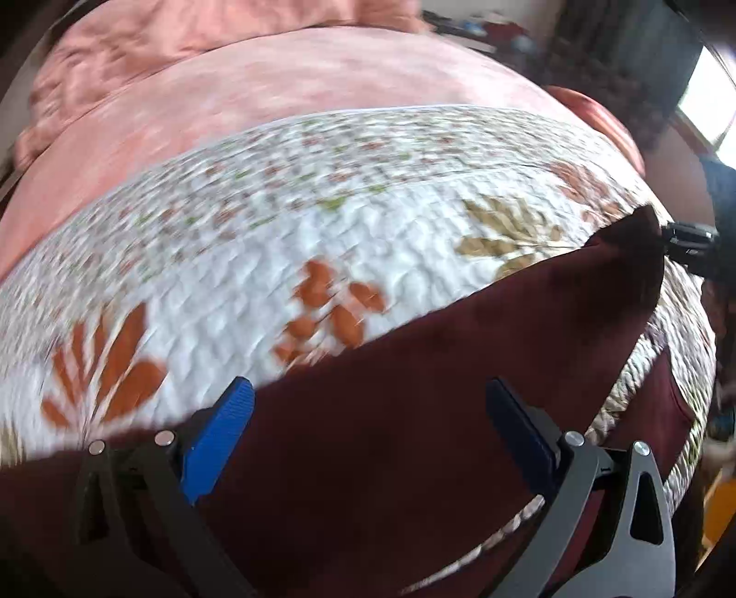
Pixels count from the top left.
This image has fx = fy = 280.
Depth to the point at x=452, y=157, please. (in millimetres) about 271 mm
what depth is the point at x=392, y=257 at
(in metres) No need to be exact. about 0.20 m
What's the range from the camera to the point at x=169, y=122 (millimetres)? about 273 mm
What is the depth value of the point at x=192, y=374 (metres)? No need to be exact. about 0.15 m
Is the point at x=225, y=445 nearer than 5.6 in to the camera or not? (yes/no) yes
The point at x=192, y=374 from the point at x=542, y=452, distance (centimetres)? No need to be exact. about 18 cm
